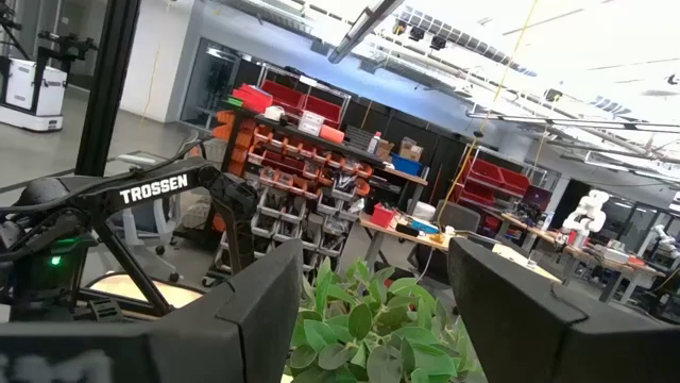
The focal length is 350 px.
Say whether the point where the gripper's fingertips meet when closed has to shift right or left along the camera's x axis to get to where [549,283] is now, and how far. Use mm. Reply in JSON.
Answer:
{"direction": "right", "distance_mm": 34}

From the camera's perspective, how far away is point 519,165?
200.92 inches

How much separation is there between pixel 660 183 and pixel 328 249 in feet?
16.91

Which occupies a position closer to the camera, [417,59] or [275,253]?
[275,253]

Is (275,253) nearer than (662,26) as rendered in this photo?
Yes

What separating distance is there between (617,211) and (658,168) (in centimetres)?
78.4

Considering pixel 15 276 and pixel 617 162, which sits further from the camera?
pixel 617 162

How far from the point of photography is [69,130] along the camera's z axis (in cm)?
432.5

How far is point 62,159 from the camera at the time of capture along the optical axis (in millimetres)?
3452

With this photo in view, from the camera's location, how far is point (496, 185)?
4951mm

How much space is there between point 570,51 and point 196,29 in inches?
192.99

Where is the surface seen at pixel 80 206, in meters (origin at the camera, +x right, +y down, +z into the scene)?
(-0.314, 0.016, 0.410)

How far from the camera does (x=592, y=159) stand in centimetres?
493.2

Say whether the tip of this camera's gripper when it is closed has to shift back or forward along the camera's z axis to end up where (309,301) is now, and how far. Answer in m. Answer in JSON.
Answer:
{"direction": "forward", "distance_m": 0.193}

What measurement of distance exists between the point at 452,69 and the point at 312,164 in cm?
330.8

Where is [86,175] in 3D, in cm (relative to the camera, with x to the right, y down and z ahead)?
(-46.4, -3.3, 62.1)

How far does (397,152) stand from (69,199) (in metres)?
4.76

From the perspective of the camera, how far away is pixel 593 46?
3537mm

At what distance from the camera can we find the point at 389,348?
25.0 centimetres

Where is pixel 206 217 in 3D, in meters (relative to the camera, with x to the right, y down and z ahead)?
(-1.083, 0.195, 2.765)

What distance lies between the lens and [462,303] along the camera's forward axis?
0.09 m

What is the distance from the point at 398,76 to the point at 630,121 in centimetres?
300.6

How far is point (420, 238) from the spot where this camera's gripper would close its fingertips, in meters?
2.48

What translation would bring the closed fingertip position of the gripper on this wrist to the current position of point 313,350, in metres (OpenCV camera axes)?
(-0.031, 0.098, 0.145)

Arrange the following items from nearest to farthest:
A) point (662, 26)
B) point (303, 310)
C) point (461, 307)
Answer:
point (461, 307)
point (303, 310)
point (662, 26)

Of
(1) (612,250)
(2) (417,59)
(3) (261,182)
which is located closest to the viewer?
(3) (261,182)

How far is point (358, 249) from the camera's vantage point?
3576 mm
